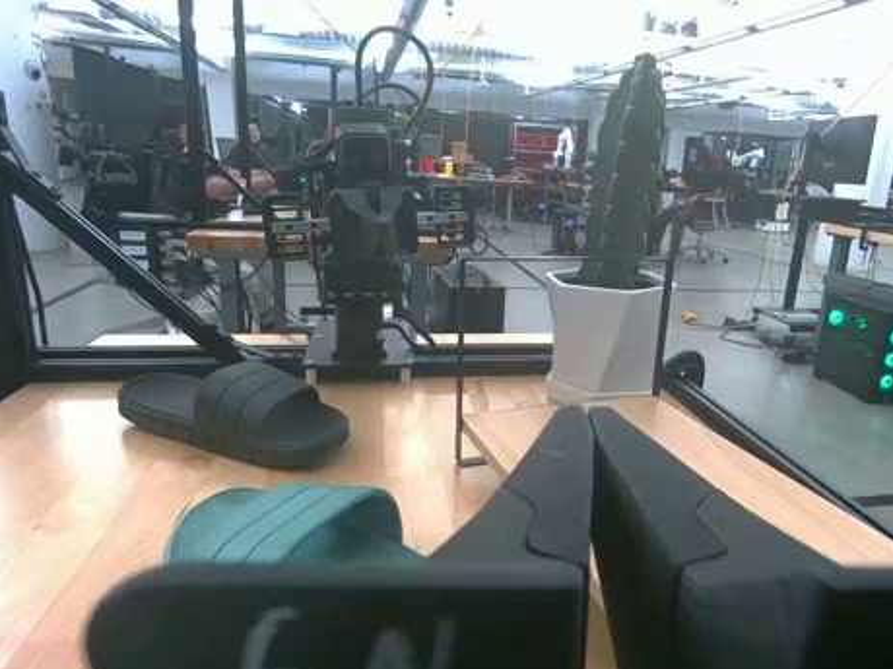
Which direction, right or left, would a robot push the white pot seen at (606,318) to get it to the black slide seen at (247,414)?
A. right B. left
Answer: B
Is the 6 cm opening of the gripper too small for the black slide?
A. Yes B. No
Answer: A
